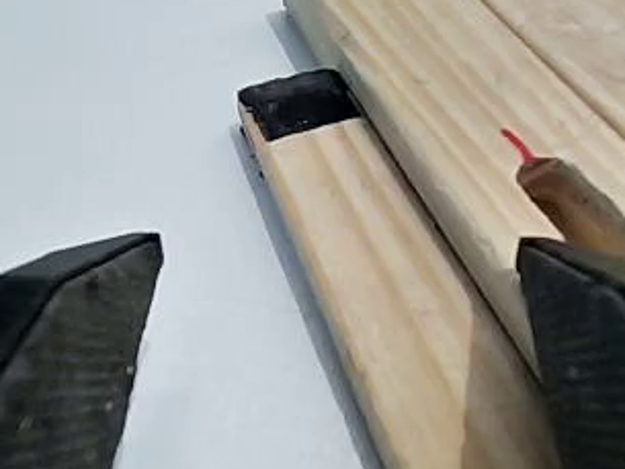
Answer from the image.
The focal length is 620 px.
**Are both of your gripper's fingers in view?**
Yes, one is at the left edge and the other is at the right edge.

**What's the depth of the surface at (181, 408) in this frame? Reply in plain English.**
Roughly 10.2 cm.

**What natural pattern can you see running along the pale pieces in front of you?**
Wood grain stripes

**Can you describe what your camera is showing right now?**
Between two dark gripper fingers, pale wooden pieces lie on a white surface, one of them with a black end, and a brown object with a thin red tip is at the right.

